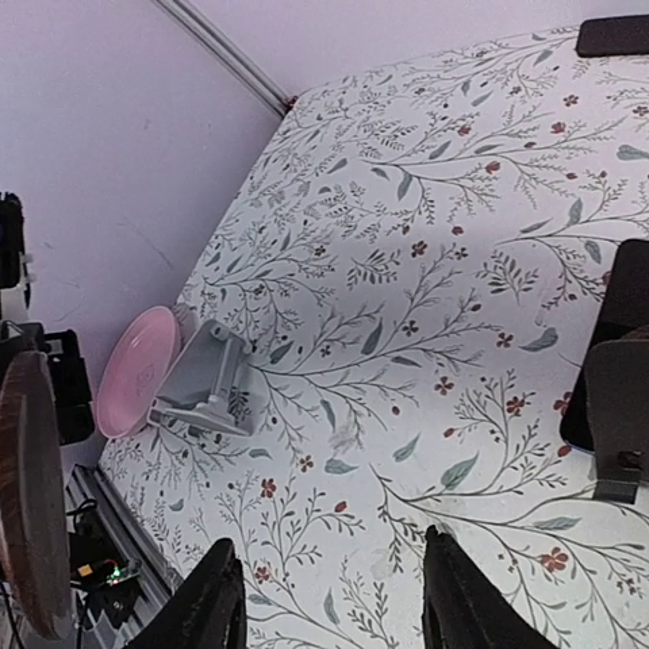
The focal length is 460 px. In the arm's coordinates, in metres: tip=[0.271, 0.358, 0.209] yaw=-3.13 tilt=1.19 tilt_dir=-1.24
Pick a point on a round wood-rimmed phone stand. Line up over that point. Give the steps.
Round wood-rimmed phone stand: pixel (29, 506)
Where the gripper would land: (543, 569)
Error right in the picture ≈ -0.050 m
Error up in the picture ≈ 0.005 m
Picture right, in the arm's axes = (cos(yaw), sin(yaw)) = (cos(-3.13), sin(-3.13)) = (-1.000, -0.012)
Picture up, in the arm's axes = (-sin(yaw), cos(yaw)) = (0.012, -1.000)
Move = error right × picture right + error up × picture up = -0.050 × (-1.000, -0.012) + 0.005 × (0.012, -1.000) = (0.050, -0.004) m
Target = tip + move = (0.271, 0.358) + (0.050, -0.004) = (0.321, 0.354) m
Distance to move = √(0.050² + (-0.004)²) = 0.050 m
Already lined up (within 0.02 m)? 0.050 ≥ 0.02, so no
